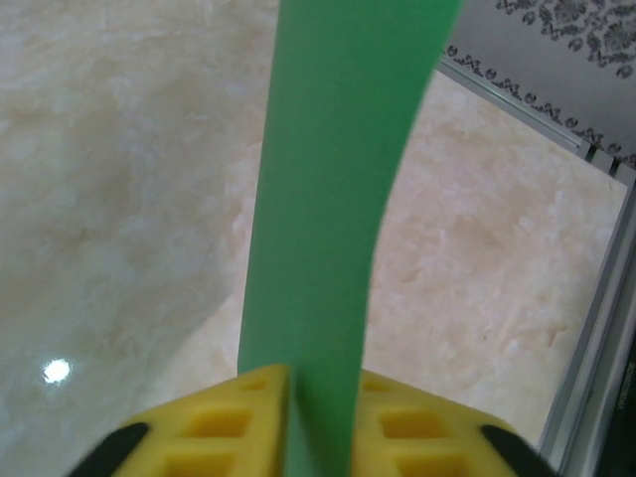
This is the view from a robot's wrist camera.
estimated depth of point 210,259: 30.1 centimeters
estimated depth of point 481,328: 31.2 centimeters
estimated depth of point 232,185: 33.4 centimeters
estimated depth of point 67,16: 39.0 centimeters
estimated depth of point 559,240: 36.4 centimeters
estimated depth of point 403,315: 30.7 centimeters
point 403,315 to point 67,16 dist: 43.6 centimeters
